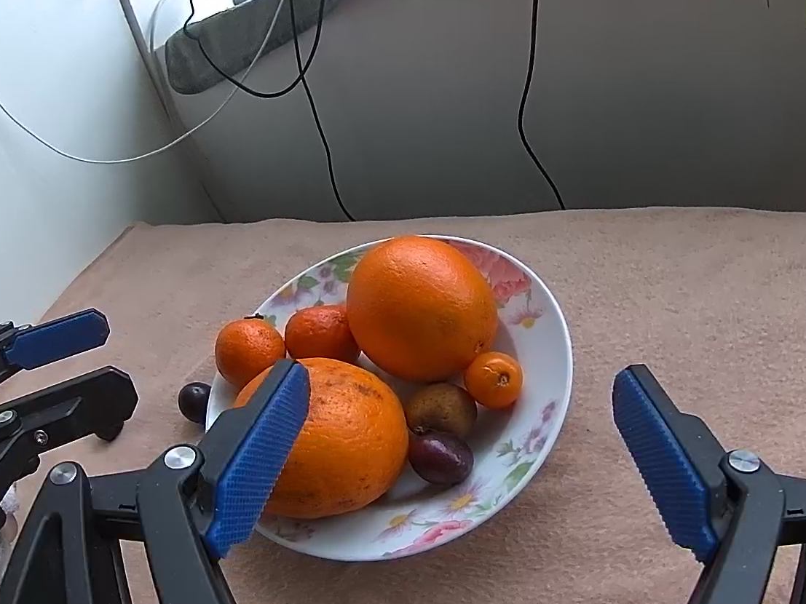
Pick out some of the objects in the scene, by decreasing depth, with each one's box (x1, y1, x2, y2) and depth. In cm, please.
- dark purple grape: [178, 383, 210, 425]; 21.8 cm
- brown round fruit: [285, 305, 360, 363]; 20.8 cm
- brown round fruit: [214, 316, 285, 389]; 19.1 cm
- large orange fruit: [347, 236, 498, 382]; 17.9 cm
- brown round fruit: [405, 383, 478, 439]; 17.4 cm
- floral plate: [206, 236, 572, 562]; 16.1 cm
- dark purple grape: [408, 432, 474, 486]; 15.3 cm
- large orange fruit: [234, 357, 408, 519]; 13.6 cm

